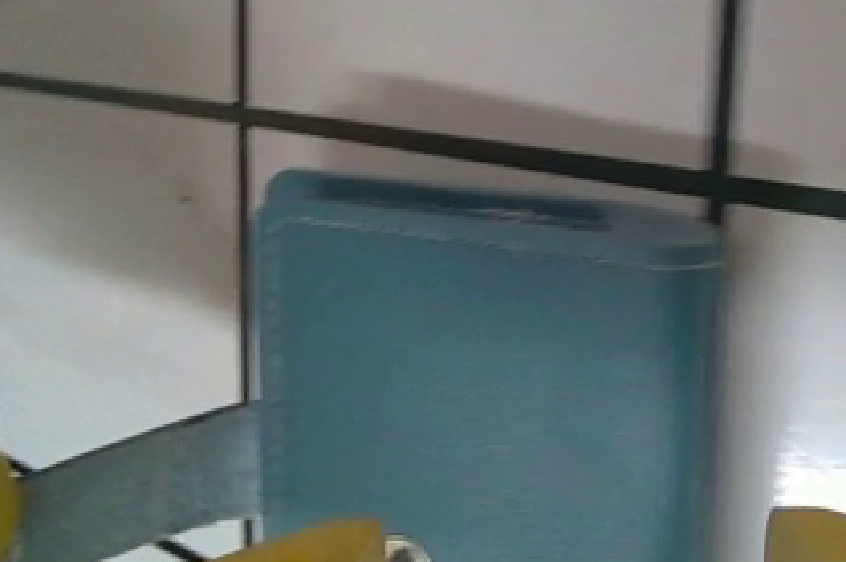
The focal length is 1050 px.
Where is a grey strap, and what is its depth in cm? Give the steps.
Position in the image: (128, 502)
Endpoints: (100, 448), (133, 546)
Apparent size = sqrt((133 - 100)**2 + (546 - 448)**2) = 103 px
True size ~ 1.6 cm
Depth = focal length * true size / apparent size = 1050 * 1.6 / 103 = 16.3 cm
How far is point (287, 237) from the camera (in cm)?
15.8
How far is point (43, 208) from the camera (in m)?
0.245
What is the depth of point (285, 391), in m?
0.162
